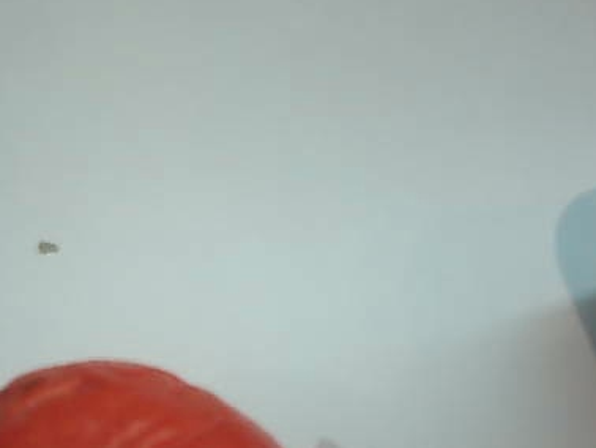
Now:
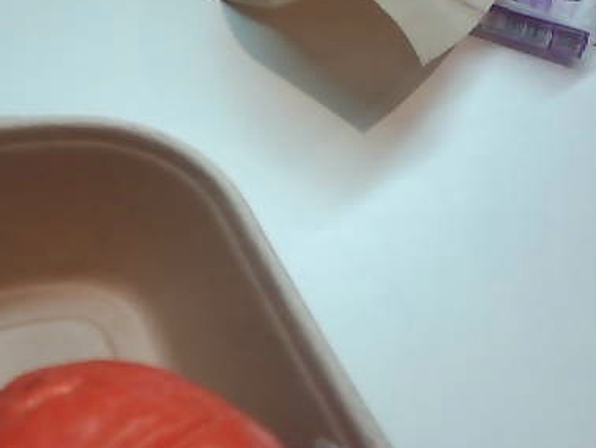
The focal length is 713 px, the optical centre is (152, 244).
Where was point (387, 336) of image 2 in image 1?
out of view
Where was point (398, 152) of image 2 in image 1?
out of view
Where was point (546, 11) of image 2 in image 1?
out of view
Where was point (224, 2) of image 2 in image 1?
out of view
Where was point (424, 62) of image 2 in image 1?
out of view
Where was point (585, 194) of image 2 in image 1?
out of view
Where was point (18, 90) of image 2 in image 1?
out of view
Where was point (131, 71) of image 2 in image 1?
out of view
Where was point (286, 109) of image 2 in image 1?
out of view
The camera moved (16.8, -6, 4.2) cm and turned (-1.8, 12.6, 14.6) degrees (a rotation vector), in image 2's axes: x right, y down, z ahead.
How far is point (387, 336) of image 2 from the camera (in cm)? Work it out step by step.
Match in image 1: out of view, so can't triangulate
Depth by eye ~ 21.5 cm
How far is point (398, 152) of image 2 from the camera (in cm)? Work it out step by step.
Match in image 1: out of view, so can't triangulate
Depth by eye ~ 26.6 cm
